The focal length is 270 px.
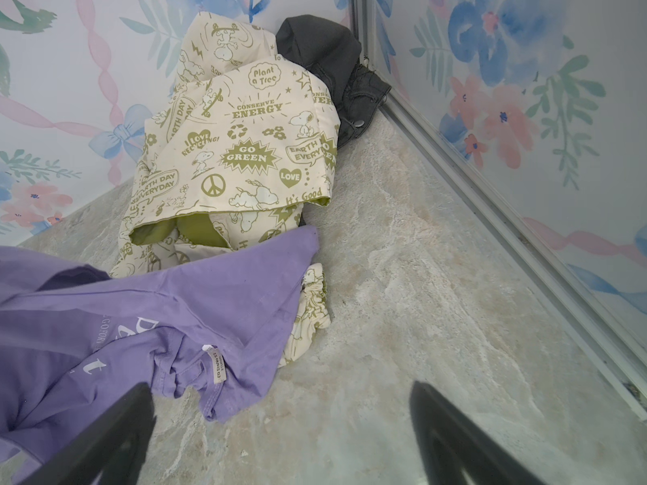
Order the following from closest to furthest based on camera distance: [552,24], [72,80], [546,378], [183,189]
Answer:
[552,24]
[546,378]
[183,189]
[72,80]

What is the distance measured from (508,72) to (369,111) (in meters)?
0.18

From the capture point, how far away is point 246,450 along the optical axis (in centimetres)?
31.2

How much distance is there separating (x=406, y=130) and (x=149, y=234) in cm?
43.4

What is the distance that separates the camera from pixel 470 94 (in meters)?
0.41

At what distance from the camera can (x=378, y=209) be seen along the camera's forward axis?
41.3 centimetres

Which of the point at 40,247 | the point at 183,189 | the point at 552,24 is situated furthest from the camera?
the point at 40,247

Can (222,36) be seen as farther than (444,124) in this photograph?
No

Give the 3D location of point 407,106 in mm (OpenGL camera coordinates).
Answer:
(153, 242, -547)

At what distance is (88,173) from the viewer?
0.52 metres

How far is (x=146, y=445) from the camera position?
0.265 feet

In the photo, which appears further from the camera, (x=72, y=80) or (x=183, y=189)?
(x=72, y=80)

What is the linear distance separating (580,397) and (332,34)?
55.2 cm

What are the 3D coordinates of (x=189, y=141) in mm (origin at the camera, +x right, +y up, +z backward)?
(-202, 142, -383)

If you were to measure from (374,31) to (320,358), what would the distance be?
564 millimetres

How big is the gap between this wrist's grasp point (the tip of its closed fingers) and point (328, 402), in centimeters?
26.1

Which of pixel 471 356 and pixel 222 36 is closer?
pixel 471 356

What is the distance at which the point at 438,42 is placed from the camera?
41.7 centimetres

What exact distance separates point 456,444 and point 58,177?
2.428 feet

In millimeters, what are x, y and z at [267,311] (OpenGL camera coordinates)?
(-67, -75, -309)

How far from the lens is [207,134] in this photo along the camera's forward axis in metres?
0.39

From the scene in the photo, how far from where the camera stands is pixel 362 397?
12.56 inches

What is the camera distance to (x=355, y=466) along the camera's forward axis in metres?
0.29

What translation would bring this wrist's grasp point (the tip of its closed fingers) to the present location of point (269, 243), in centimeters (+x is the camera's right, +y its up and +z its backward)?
(-5.0, 4.9, -21.8)

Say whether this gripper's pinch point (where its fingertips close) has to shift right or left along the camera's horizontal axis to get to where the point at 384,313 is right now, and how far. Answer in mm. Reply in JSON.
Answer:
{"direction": "right", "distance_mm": 88}

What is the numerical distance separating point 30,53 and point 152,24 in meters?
0.19

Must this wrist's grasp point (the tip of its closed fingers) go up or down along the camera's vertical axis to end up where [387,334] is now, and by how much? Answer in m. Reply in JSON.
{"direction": "down", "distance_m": 0.053}
